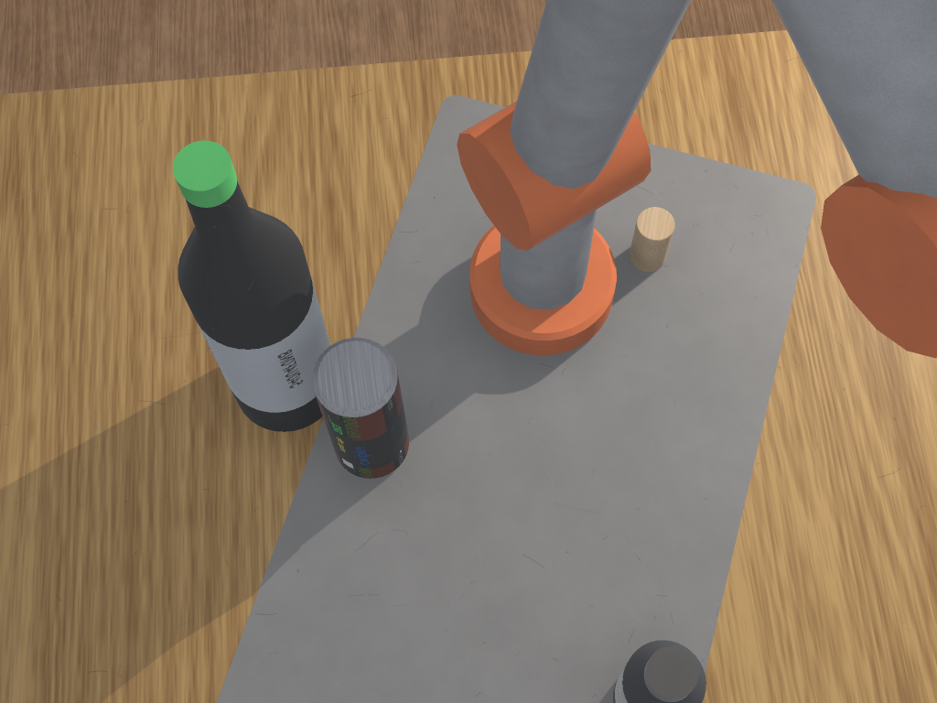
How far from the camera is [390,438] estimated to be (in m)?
0.84

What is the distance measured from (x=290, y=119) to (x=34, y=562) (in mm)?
391

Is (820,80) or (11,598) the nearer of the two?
(820,80)

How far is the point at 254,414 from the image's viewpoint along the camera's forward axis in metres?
0.90

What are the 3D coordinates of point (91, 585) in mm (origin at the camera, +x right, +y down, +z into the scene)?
(-258, 160, 879)

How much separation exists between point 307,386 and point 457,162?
0.24 m

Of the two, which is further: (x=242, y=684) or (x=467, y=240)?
(x=467, y=240)

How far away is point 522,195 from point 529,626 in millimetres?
301

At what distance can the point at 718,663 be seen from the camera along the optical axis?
0.85 metres

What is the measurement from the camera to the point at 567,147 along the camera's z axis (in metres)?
0.69

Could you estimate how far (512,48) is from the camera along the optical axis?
6.864ft

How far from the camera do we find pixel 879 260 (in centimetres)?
52.7

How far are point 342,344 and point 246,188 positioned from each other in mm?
253

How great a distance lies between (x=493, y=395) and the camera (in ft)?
3.05

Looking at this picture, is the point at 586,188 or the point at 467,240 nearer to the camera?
the point at 586,188

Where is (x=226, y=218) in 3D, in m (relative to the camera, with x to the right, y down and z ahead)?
(-0.129, -0.071, 0.683)

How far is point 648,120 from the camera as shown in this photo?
40.11 inches
